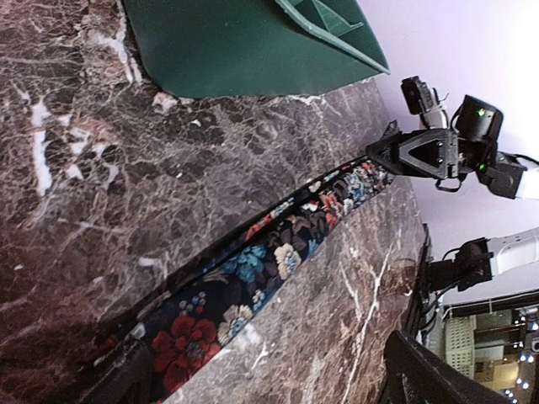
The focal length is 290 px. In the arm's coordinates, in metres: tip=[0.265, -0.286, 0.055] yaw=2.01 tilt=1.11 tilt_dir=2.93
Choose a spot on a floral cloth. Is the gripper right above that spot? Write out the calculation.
Floral cloth: at (244, 268)
Where the gripper would land: (207, 347)
Error right in the picture ≈ 0.022 m
Error up in the picture ≈ 0.038 m
Picture right, in the arm's axes = (cos(yaw), sin(yaw)) = (cos(2.01), sin(2.01)) = (-0.425, 0.905)
Picture up, in the arm's axes = (-sin(yaw), cos(yaw)) = (-0.905, -0.425)
Move = error right × picture right + error up × picture up = 0.022 × (-0.425, 0.905) + 0.038 × (-0.905, -0.425) = (-0.044, 0.004) m
Goal = tip + move = (0.265, -0.286) + (-0.044, 0.004) = (0.221, -0.282) m
Distance to move = √((-0.044)² + 0.004²) = 0.044 m
Lined up (within 0.02 m)? 0.044 ≥ 0.02, so no
